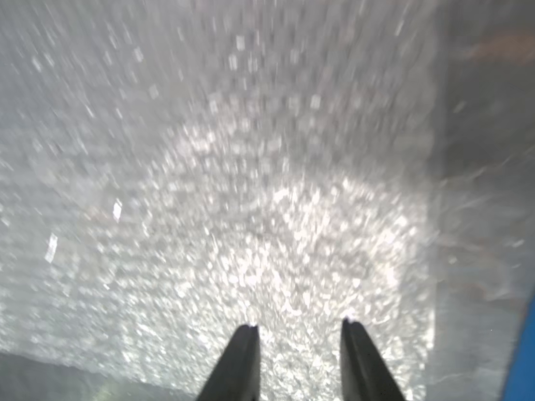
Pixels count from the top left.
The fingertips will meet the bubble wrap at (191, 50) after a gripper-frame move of 0.059 m to the left, 0.057 m up and 0.115 m forward.
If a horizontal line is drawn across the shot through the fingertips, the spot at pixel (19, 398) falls below it.
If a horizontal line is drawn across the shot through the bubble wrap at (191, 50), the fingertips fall below it.
